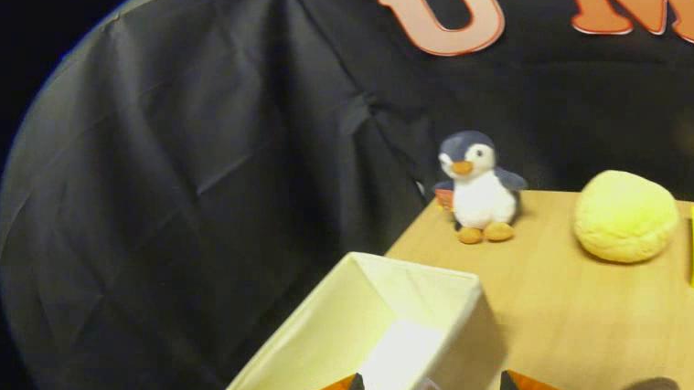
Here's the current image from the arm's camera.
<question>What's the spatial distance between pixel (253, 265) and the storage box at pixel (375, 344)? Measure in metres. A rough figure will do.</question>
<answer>0.55 meters.</answer>
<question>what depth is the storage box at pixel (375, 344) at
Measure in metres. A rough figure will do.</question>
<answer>0.38 meters.</answer>
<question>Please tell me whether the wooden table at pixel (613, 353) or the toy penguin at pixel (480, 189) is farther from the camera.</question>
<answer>The toy penguin.</answer>
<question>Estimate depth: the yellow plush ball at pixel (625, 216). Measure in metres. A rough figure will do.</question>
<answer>0.27 meters.</answer>
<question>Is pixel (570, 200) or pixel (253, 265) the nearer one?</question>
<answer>Pixel (570, 200).</answer>
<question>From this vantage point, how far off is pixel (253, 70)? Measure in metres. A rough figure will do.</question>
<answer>0.87 meters.</answer>
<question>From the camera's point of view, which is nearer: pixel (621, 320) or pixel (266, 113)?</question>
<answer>Pixel (621, 320).</answer>
